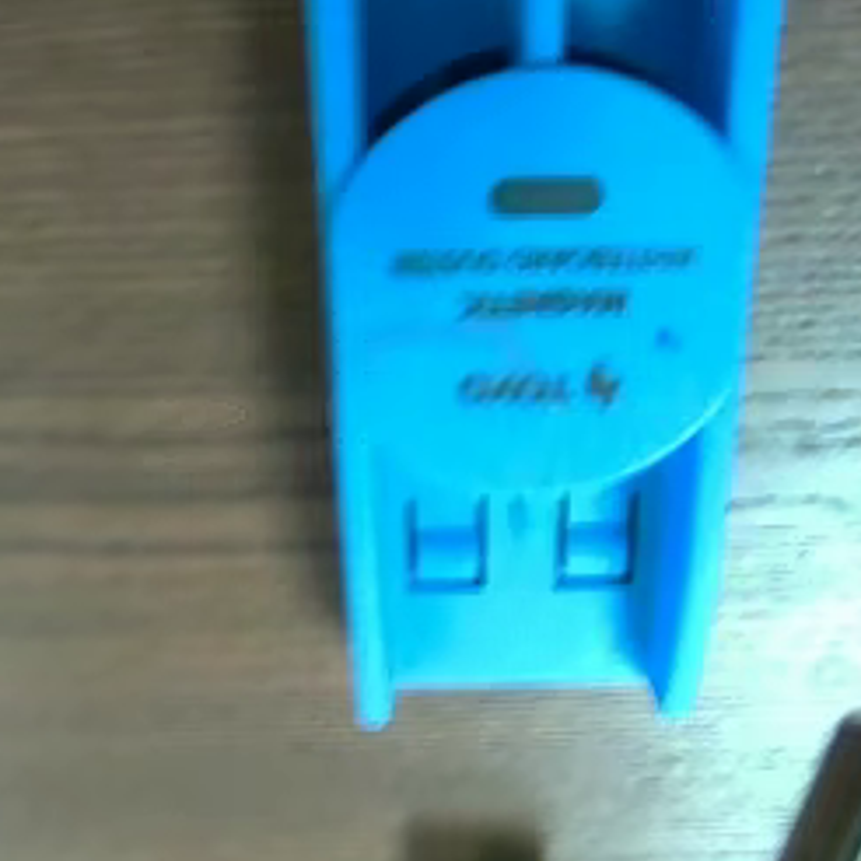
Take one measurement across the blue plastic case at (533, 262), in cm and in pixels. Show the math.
True size ≈ 5.0 cm
Endpoints: (327, 262), (750, 262)
Apparent size = 750 - 327 = 423 px
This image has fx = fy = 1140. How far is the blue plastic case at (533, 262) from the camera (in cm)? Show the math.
Depth = focal length · true size / apparent size = 1140 · 5.0 / 423 = 13.5 cm
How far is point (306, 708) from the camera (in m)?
0.198
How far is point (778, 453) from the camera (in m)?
0.175
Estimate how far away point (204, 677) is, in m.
0.195
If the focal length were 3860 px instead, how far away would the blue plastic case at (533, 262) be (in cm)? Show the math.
Depth = focal length · true size / apparent size = 3860 · 5.0 / 423 = 45.6 cm
